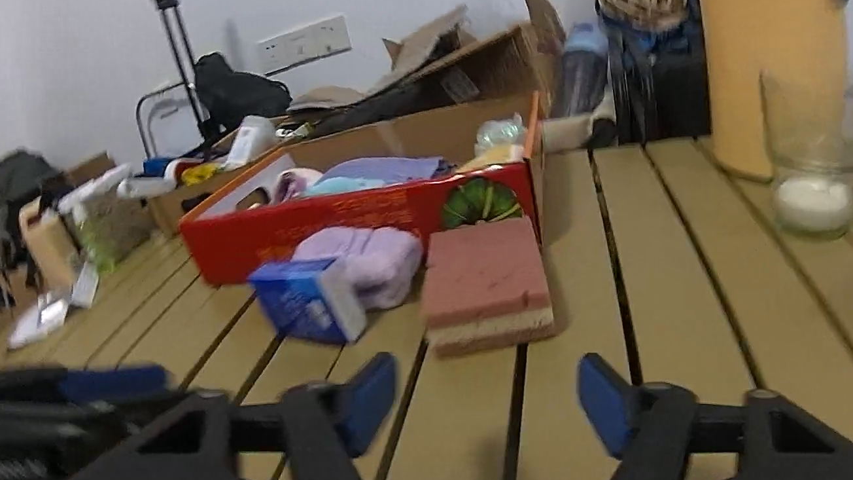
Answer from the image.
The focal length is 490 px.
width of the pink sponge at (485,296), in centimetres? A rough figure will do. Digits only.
7
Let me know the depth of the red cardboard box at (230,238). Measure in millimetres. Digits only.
377
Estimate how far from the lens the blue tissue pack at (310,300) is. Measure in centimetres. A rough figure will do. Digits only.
28
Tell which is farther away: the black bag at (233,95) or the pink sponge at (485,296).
black bag
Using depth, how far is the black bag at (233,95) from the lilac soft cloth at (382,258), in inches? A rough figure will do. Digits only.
32
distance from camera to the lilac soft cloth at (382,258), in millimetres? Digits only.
317
